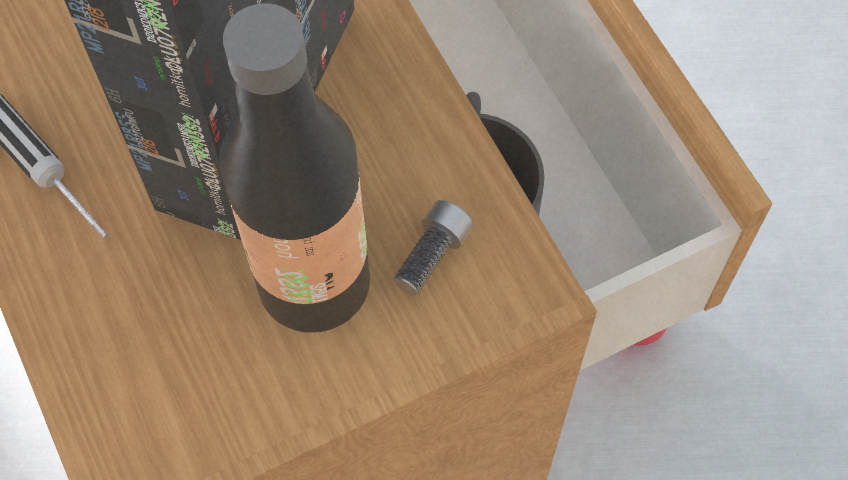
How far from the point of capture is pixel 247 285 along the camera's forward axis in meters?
0.706

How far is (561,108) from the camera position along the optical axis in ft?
3.069

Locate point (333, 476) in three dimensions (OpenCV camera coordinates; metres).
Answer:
(-0.049, 0.129, 0.728)

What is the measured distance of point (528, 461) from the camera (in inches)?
36.46

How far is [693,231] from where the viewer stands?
2.656 feet

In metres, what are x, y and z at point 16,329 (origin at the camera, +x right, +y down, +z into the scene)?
(-0.213, 0.047, 0.697)

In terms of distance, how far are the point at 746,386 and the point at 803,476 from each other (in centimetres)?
9.3

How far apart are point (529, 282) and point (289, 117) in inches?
8.76

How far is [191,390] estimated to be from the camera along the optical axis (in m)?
0.682

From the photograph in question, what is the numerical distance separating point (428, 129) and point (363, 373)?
14.8 centimetres

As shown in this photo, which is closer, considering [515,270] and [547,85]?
[515,270]

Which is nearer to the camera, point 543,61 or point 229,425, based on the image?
point 229,425

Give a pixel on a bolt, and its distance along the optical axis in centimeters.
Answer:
(433, 244), 69.4 centimeters

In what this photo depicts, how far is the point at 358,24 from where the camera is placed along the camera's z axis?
0.775m

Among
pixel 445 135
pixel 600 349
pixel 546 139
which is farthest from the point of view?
pixel 546 139

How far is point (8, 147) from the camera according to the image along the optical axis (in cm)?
72.7

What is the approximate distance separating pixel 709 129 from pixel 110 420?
366mm

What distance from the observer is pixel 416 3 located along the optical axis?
974 mm
